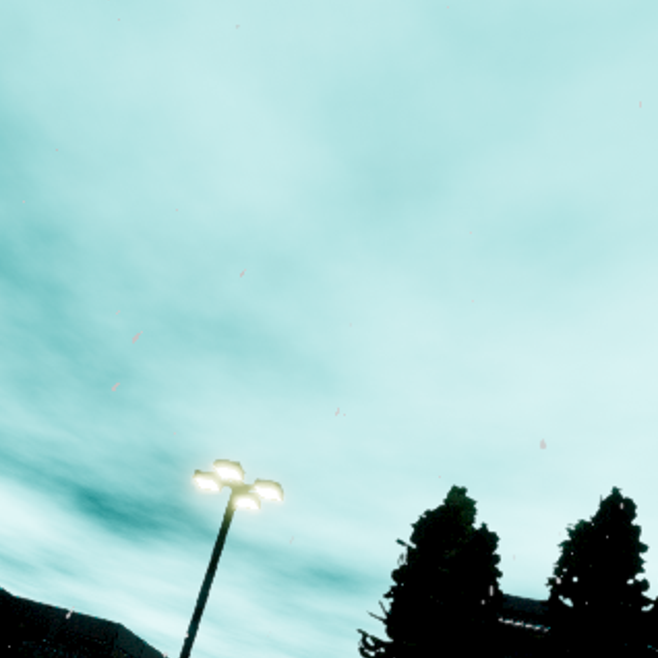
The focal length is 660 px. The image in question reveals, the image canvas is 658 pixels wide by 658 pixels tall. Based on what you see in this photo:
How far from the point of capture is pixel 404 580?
979 inches

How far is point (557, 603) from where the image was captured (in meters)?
19.6

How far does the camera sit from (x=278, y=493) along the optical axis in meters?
16.9

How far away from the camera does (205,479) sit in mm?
17251
